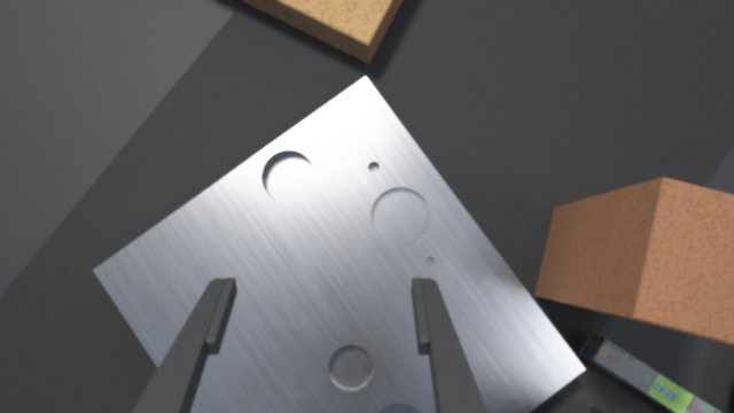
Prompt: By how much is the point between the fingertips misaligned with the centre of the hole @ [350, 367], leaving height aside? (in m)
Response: 0.047

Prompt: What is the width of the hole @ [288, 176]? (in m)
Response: 0.027

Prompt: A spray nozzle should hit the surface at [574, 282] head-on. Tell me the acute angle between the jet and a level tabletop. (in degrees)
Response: 0

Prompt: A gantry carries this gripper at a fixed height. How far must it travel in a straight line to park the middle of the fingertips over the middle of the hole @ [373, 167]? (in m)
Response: 0.054

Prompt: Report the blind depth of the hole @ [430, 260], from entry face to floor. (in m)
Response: 0.003

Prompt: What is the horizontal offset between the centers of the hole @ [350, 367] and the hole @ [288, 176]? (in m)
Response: 0.101

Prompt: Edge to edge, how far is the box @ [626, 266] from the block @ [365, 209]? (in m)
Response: 0.006

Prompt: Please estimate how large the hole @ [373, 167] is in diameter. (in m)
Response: 0.006

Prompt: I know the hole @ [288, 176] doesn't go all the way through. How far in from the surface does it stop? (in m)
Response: 0.008

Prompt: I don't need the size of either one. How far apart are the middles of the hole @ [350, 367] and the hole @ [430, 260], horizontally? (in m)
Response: 0.066

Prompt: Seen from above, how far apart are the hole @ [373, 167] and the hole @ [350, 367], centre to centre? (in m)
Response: 0.101

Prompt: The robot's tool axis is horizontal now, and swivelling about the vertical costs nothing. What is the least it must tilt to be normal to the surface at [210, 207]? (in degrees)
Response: 90

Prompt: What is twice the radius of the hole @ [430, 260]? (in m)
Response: 0.004

